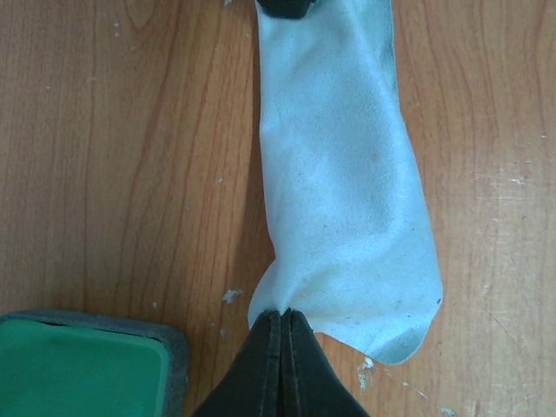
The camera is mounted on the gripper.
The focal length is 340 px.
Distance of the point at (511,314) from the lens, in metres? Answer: 0.112
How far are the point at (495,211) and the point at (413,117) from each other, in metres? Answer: 0.043
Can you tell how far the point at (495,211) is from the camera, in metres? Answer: 0.116
